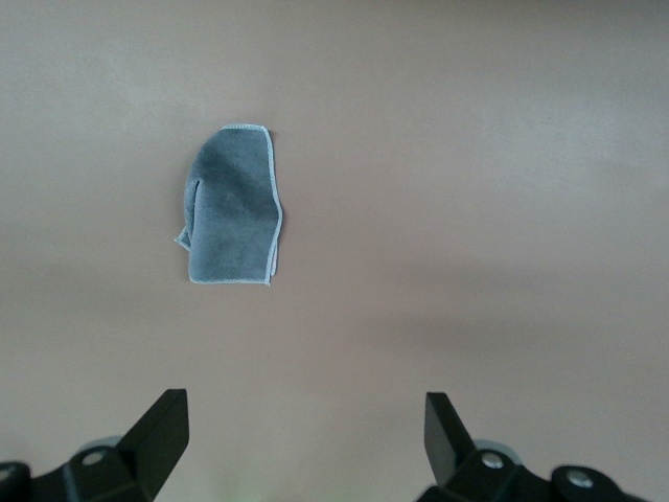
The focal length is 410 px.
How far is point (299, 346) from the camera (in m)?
0.606
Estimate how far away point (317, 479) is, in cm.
65.5
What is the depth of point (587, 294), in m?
0.603
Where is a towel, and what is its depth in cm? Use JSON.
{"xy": [233, 214], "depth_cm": 53.5}
